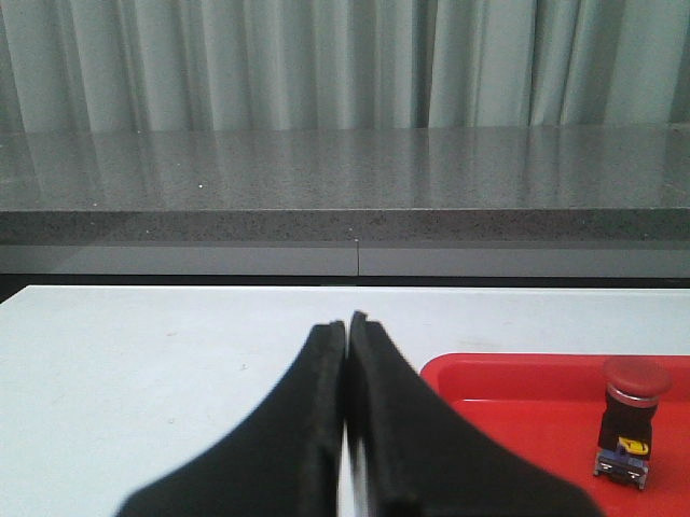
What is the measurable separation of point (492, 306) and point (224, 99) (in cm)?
86.1

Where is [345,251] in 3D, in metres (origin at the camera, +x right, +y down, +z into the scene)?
(0.000, 0.020, 0.638)

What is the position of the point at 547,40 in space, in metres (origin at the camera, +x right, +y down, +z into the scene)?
(0.419, -0.405, 1.110)

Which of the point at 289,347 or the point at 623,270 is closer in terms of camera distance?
the point at 289,347

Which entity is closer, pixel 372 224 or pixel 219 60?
pixel 372 224

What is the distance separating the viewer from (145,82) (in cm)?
119.7

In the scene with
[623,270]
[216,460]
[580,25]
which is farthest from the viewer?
[580,25]

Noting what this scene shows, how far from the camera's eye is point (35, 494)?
0.35 meters

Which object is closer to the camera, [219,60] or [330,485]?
[330,485]

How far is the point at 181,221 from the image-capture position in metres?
0.64

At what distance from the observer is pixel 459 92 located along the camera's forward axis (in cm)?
118.3

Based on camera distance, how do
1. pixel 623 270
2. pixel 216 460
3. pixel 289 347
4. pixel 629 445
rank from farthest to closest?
pixel 623 270, pixel 289 347, pixel 629 445, pixel 216 460

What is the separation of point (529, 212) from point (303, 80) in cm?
75.4

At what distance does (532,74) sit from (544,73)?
0.03 meters

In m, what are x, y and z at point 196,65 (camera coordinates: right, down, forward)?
(-0.338, -0.384, 1.205)

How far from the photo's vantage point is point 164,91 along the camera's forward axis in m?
1.20

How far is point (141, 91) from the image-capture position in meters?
1.22

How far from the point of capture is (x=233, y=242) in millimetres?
643

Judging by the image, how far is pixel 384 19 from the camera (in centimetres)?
114.6

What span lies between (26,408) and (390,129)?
2.997 feet

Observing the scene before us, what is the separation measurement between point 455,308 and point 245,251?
260 mm

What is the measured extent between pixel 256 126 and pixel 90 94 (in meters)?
0.38

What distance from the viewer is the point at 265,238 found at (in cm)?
63.7
